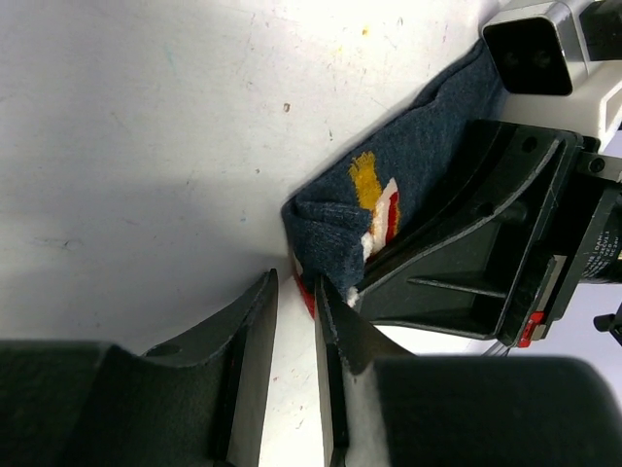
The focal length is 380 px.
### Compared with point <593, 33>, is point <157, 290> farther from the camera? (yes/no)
no

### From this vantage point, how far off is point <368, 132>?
Point <368, 132> lies at roughly 0.161 metres from the camera.

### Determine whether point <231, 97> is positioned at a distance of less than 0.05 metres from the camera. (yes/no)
no

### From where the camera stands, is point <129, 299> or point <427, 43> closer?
From the camera's viewpoint, the closer of point <129, 299> and point <427, 43> is point <129, 299>.

